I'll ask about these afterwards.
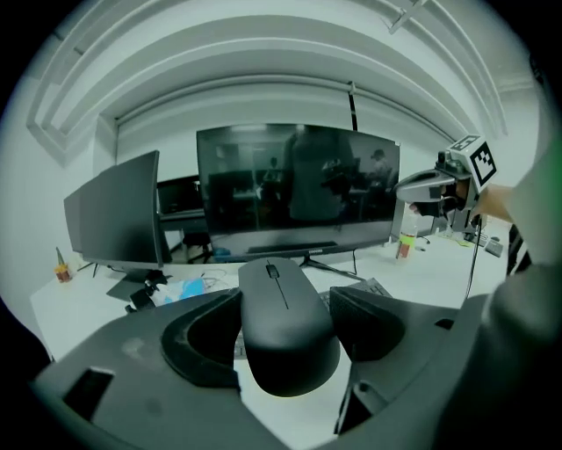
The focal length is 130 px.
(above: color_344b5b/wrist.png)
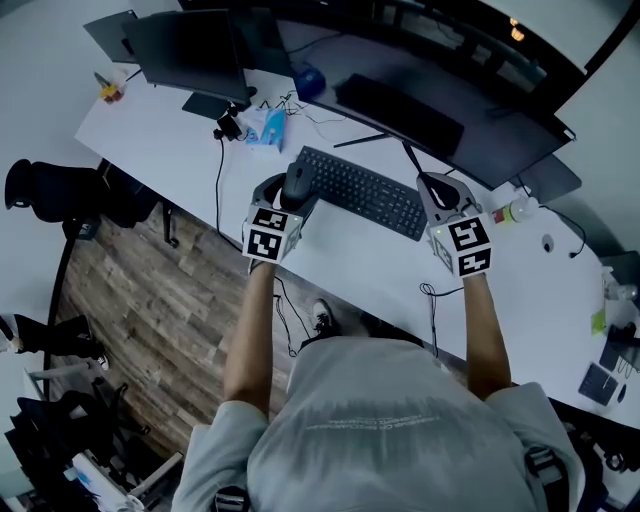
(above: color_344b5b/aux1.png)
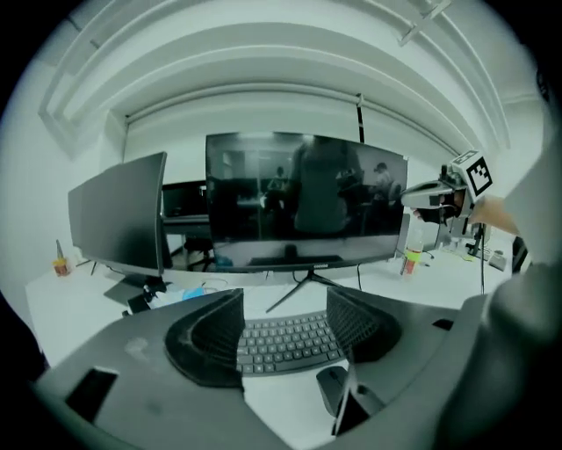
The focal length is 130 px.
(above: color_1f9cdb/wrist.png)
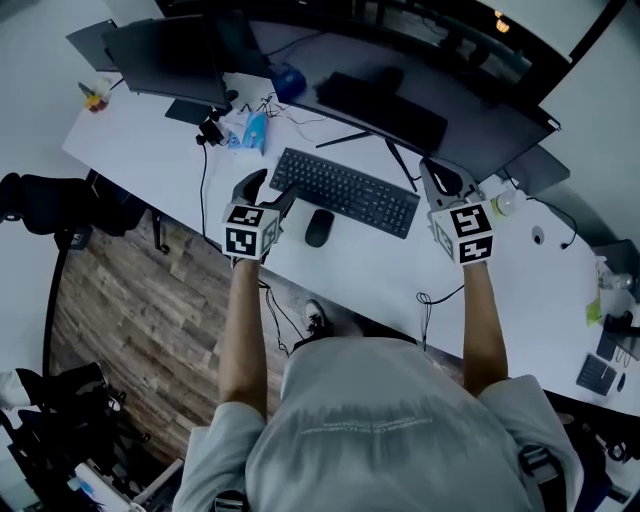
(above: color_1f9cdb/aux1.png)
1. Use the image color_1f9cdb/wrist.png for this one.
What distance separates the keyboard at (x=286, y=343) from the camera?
Around 0.226 m
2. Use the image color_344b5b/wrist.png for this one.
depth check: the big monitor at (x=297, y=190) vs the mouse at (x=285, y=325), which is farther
The big monitor
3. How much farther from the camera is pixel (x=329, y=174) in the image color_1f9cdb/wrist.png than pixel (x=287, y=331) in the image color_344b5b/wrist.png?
0.254 m
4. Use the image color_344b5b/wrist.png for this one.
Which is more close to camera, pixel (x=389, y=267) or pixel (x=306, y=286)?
Pixel (x=306, y=286)
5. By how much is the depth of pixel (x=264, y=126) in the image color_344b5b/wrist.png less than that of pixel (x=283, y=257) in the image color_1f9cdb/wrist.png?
0.085 m
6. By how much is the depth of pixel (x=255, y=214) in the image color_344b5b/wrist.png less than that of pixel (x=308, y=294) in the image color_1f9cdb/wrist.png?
0.060 m
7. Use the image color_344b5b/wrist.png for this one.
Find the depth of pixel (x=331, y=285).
Around 0.385 m
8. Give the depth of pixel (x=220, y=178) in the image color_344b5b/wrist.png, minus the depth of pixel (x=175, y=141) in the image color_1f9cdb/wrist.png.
-0.313 m
